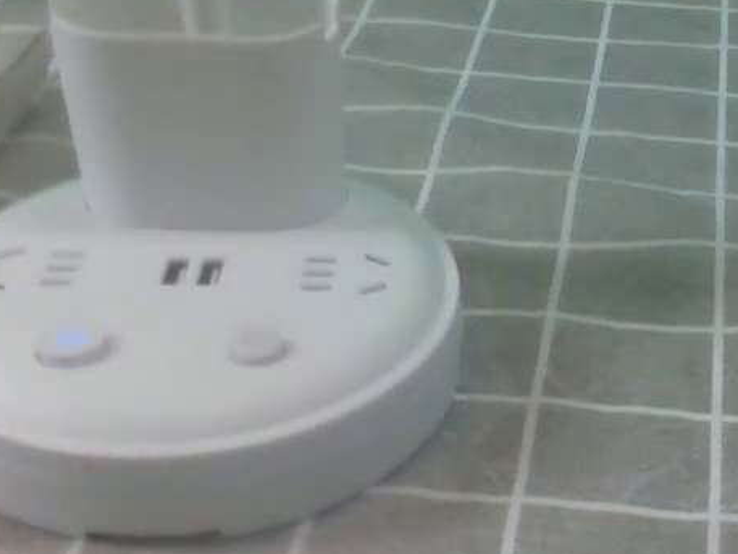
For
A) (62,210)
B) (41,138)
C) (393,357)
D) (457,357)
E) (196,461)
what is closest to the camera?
(196,461)

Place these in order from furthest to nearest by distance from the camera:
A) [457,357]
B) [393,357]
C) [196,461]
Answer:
[457,357] → [393,357] → [196,461]

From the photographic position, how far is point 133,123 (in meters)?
0.391

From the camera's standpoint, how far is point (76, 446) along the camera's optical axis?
344 mm

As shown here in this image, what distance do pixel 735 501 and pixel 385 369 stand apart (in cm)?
9.3

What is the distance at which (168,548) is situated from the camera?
0.354 meters

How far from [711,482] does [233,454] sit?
11.8 cm

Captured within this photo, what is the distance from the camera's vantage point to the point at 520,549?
346 mm

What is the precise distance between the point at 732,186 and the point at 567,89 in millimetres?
87

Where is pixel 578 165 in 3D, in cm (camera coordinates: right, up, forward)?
(7.0, 3.8, 49.6)

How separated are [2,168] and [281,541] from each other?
199mm

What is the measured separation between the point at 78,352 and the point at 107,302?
0.078 feet

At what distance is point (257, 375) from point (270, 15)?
0.335 feet

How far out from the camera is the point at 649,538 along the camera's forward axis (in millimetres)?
346

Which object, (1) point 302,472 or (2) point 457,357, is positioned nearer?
(1) point 302,472

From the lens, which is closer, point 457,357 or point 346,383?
point 346,383

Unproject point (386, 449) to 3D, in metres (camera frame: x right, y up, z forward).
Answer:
(0.004, -0.043, 0.366)

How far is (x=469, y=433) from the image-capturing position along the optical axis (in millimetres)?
382

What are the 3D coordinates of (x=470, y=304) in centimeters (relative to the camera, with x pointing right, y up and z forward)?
(2.9, -0.8, 43.0)

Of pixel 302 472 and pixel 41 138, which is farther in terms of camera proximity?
pixel 41 138

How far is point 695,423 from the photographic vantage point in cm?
38.0

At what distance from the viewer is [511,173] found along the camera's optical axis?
1.617ft

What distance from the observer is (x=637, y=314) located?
0.422 m
